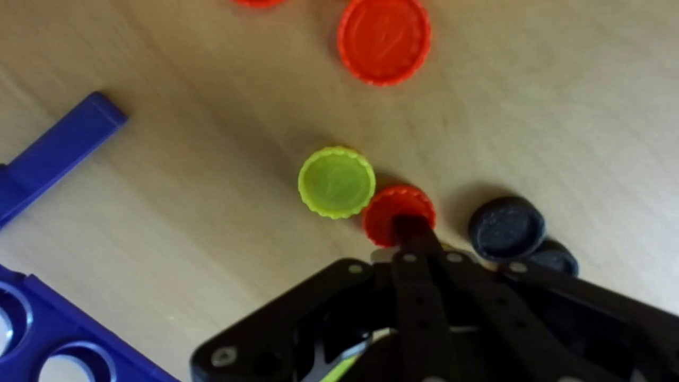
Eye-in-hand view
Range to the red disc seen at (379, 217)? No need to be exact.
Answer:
Its depth is about 17 centimetres.
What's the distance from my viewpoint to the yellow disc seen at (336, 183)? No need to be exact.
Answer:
About 16 centimetres from the camera.
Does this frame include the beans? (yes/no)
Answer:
no
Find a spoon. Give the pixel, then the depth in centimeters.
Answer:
This photo doesn't show any spoon.
